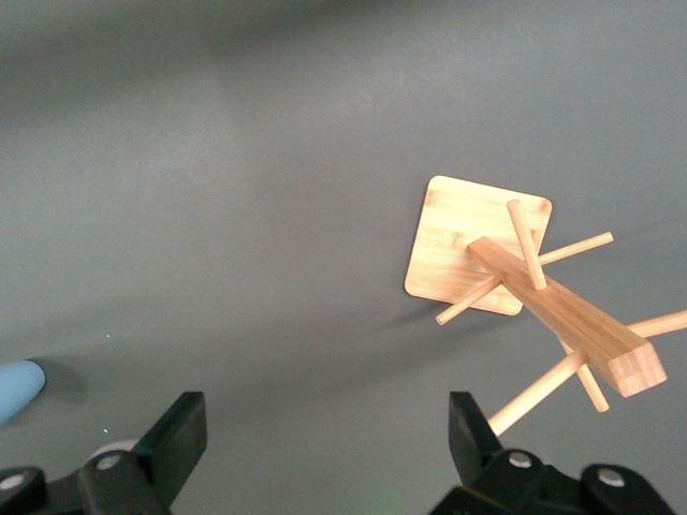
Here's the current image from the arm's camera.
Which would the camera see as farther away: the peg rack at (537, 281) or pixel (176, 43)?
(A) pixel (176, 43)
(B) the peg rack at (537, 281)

A

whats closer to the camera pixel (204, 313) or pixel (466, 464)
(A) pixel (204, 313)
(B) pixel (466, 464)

B

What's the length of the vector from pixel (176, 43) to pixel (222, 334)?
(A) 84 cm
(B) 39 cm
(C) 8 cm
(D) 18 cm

B

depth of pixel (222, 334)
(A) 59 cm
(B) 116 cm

A

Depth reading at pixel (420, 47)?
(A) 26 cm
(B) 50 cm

B

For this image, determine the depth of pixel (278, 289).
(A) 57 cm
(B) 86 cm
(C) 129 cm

A

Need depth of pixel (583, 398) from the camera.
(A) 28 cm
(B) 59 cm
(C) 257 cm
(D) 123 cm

B

